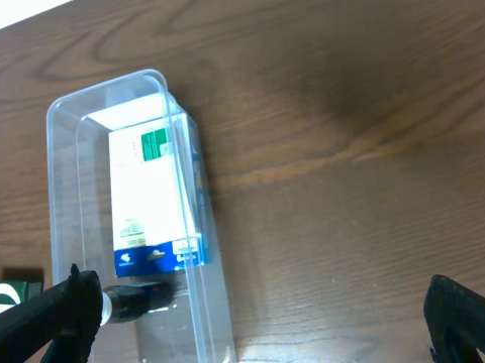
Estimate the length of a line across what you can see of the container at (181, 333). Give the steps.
Real size ≈ 15.1 cm
Edges: (52, 238), (211, 212)
Size in the image = √((211 - 52)² + (238 - 212)²) = 161 px
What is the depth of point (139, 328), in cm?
36.7
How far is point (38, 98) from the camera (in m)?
0.463
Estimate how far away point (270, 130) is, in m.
0.378
